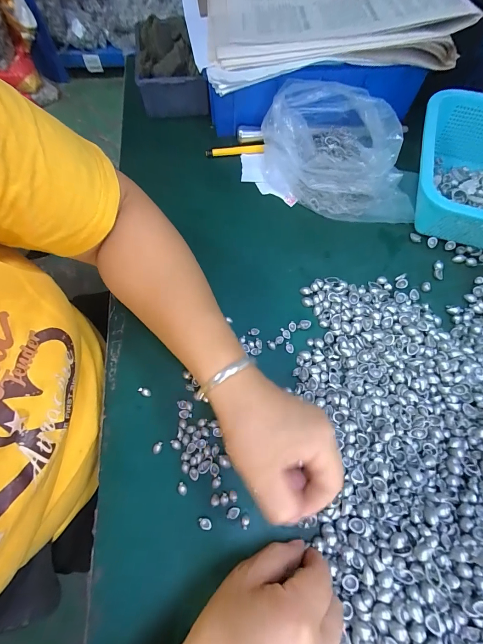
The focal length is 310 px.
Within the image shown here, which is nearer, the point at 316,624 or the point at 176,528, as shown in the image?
the point at 316,624

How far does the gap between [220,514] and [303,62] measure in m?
0.472

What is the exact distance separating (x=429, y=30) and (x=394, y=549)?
0.496 metres

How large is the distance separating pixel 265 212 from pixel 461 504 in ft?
1.157

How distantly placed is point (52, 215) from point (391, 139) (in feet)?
1.161

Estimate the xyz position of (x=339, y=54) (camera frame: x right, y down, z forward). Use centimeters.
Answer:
(11.1, -30.4, 34.8)

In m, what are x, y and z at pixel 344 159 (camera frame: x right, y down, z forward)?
(0.123, -0.194, 0.364)

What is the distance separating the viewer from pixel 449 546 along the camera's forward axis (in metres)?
0.230

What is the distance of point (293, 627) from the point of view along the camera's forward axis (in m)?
0.168

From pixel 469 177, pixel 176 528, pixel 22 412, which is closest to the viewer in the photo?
pixel 22 412

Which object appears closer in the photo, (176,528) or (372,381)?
(176,528)

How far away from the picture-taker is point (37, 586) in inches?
12.26

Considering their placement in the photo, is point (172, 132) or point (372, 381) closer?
point (372, 381)

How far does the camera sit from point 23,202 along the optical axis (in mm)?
194

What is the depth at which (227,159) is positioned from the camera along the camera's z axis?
0.426 metres

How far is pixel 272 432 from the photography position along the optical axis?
0.649 feet

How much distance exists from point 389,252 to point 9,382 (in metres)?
0.389

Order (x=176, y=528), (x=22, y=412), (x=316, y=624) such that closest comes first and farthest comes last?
1. (x=316, y=624)
2. (x=22, y=412)
3. (x=176, y=528)

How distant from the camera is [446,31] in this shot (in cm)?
32.0

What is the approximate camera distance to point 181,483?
0.261 metres

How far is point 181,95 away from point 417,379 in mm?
474

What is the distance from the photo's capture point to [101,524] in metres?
0.251

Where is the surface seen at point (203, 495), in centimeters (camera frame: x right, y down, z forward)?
(-3.2, 14.7, 25.9)
